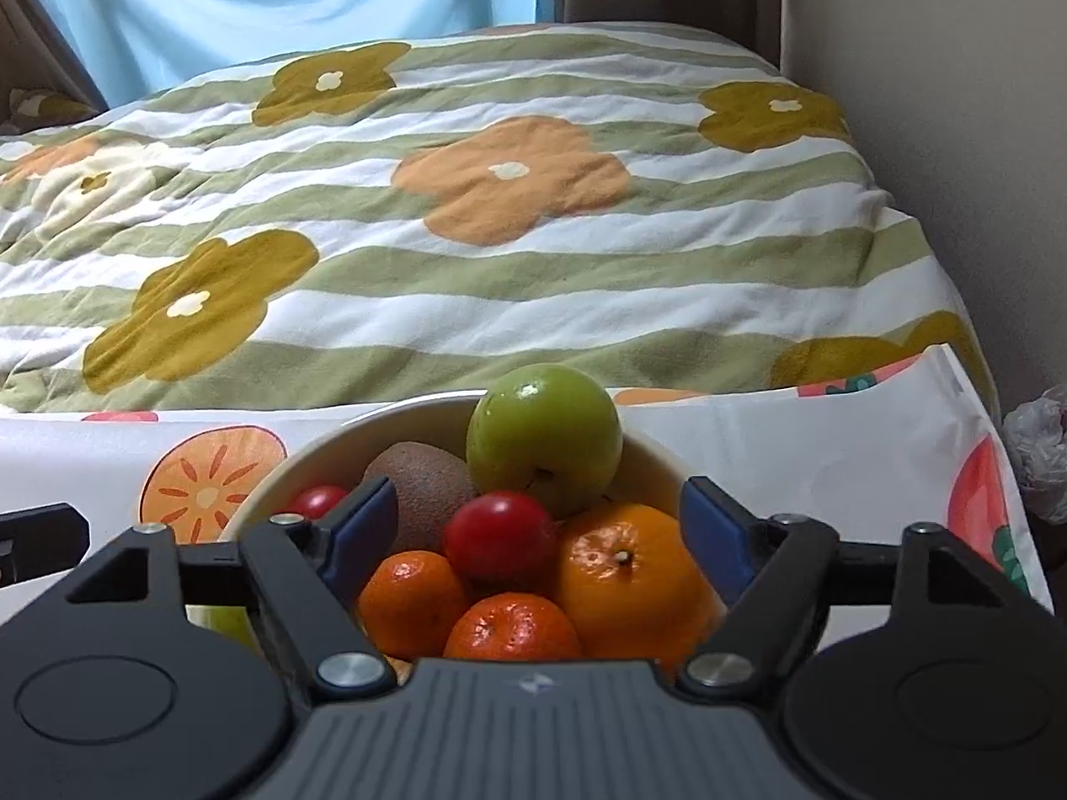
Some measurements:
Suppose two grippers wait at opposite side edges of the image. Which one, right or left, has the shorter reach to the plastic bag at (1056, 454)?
right
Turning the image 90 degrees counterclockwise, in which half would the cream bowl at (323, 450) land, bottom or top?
bottom
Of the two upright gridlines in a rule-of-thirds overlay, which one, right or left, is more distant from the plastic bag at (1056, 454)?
left
